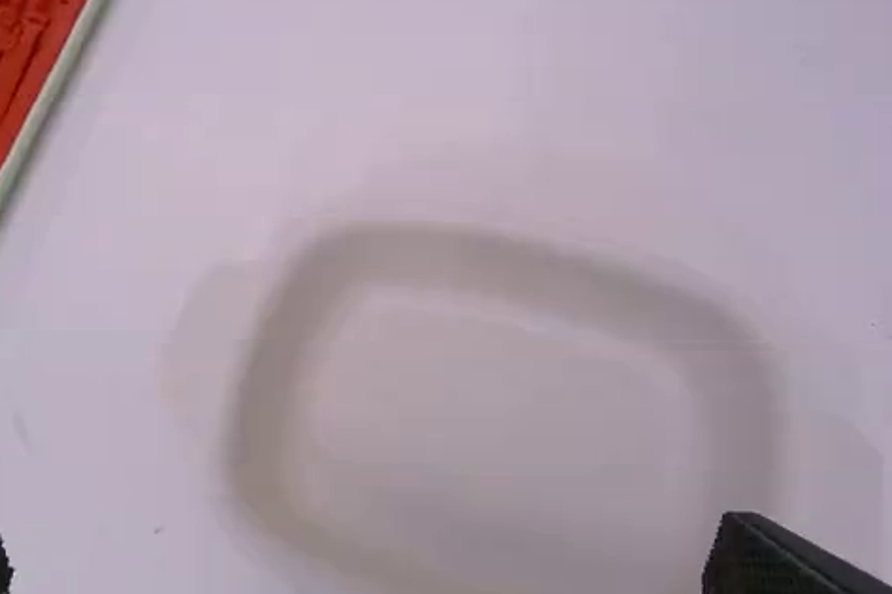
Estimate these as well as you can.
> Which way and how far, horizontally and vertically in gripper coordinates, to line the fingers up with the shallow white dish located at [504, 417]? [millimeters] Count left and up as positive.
(-56, -96)
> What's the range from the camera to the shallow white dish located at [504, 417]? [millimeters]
286
